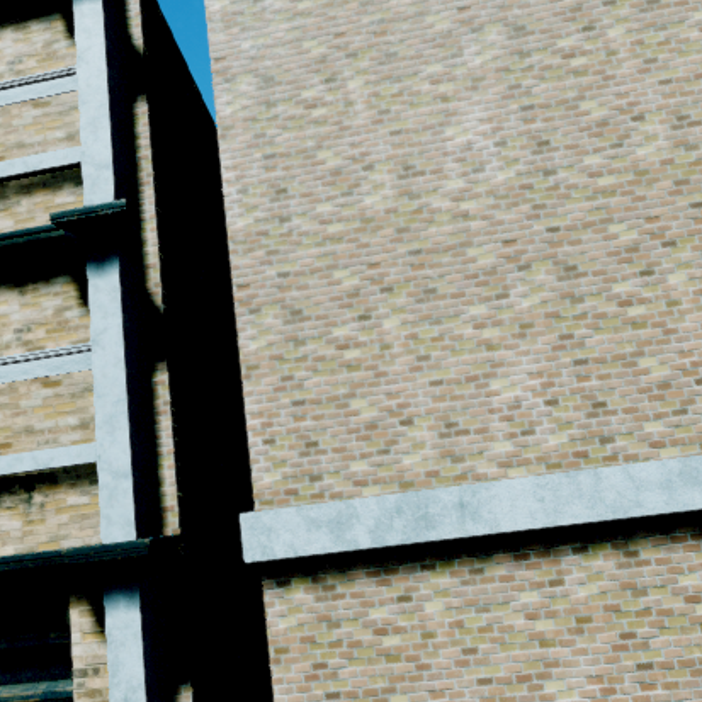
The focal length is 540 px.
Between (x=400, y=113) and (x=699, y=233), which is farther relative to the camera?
(x=400, y=113)

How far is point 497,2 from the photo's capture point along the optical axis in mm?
5413

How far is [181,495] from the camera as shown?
4745 millimetres

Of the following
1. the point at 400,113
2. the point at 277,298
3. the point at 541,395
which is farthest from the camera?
the point at 400,113

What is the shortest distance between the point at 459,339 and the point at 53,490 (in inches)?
145

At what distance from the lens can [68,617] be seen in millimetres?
4323

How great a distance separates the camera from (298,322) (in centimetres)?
473

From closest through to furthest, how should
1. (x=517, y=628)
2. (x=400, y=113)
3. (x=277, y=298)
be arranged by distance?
1. (x=517, y=628)
2. (x=277, y=298)
3. (x=400, y=113)

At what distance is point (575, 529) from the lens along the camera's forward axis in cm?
412

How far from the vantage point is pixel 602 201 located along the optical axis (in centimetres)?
482

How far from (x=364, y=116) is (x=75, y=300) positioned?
310cm

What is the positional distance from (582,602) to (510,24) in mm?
4997

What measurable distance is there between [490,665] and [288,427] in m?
2.41

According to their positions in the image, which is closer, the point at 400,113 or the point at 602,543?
the point at 602,543

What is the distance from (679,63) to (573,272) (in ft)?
6.87

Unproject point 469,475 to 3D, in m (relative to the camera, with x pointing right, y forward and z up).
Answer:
(0.94, 4.29, -1.01)

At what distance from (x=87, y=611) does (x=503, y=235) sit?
467 cm

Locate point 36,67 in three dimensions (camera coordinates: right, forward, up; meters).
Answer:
(-3.12, 5.60, 2.76)

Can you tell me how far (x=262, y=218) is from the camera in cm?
502

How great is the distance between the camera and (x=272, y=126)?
5.26m

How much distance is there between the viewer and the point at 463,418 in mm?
4409

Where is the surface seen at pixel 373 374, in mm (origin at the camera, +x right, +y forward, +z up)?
(177, 4564, -223)

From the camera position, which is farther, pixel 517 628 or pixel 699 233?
pixel 699 233
